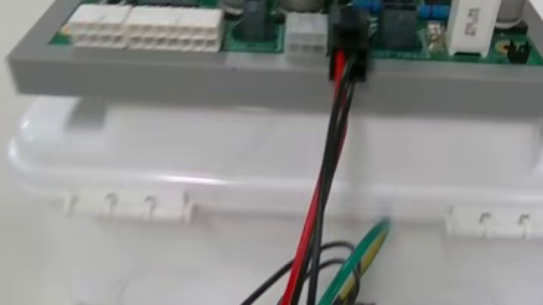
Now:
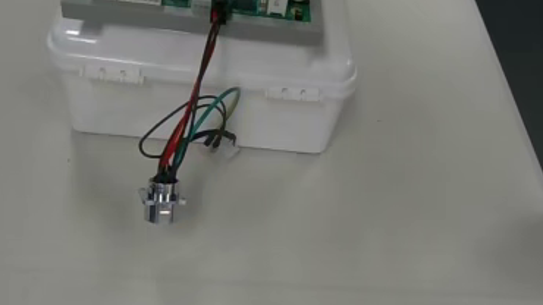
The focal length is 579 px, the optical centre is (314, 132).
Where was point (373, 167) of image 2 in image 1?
out of view
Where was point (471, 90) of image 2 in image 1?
out of view
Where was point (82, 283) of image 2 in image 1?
out of view
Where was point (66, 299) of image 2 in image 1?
out of view
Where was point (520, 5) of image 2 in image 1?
out of view
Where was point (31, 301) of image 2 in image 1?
out of view
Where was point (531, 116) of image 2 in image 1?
out of view
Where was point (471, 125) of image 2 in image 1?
out of view
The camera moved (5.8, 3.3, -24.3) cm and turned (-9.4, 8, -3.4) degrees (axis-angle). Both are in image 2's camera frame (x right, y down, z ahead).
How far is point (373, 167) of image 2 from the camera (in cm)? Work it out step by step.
In image 1: out of view, so can't triangulate
Depth: about 55.9 cm
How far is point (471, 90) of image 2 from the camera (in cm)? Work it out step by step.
In image 1: out of view, so can't triangulate
Depth: about 67.3 cm
